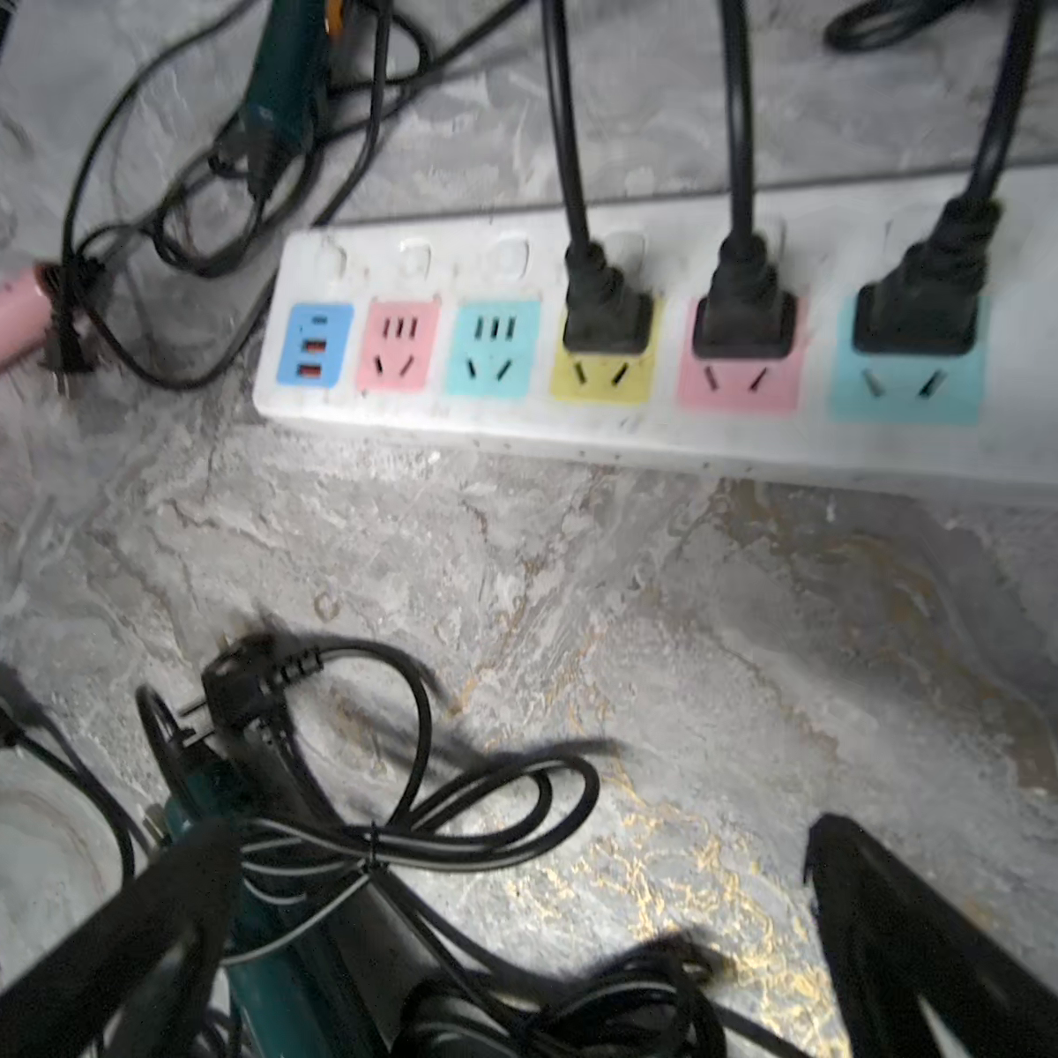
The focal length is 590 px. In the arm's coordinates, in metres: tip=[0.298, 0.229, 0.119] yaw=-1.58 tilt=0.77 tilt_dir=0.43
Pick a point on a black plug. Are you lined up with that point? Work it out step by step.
Black plug: at (610, 314)
Going straight down, the gripper lands at: (671, 758)
Offset right in the image ≈ -0.004 m
Offset up in the image ≈ 0.121 m
Image right, in the arm's axes = (cos(yaw), sin(yaw)) = (cos(-1.58), sin(-1.58)) = (-0.009, -1.000)
Image up, in the arm's axes = (-sin(yaw), cos(yaw)) = (1.000, -0.009)
Move = offset right × image right + offset up × image up = -0.004 × (-0.009, -1.000) + 0.121 × (1.000, -0.009) = (0.121, 0.003) m
Goal = tip + move = (0.298, 0.229) + (0.121, 0.003) = (0.419, 0.232) m
Length of the move = √(0.121² + 0.003²) = 0.121 m
Lined up (within 0.02 m)? 0.121 ≥ 0.02, so no
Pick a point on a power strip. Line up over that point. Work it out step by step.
Power strip: at (416, 317)
Going straight down, the gripper lands at: (671, 758)
Offset right in the image ≈ -0.083 m
Offset up in the image ≈ 0.147 m
Image right, in the arm's axes = (cos(yaw), sin(yaw)) = (cos(-1.58), sin(-1.58)) = (-0.009, -1.000)
Image up, in the arm's axes = (-sin(yaw), cos(yaw)) = (1.000, -0.009)
Move = offset right × image right + offset up × image up = -0.083 × (-0.009, -1.000) + 0.147 × (1.000, -0.009) = (0.148, 0.082) m
Goal = tip + move = (0.298, 0.229) + (0.148, 0.082) = (0.446, 0.311) m
Length of the move = √(0.148² + 0.082²) = 0.169 m
Lined up already (within 0.02 m)? 0.169 ≥ 0.02, so no
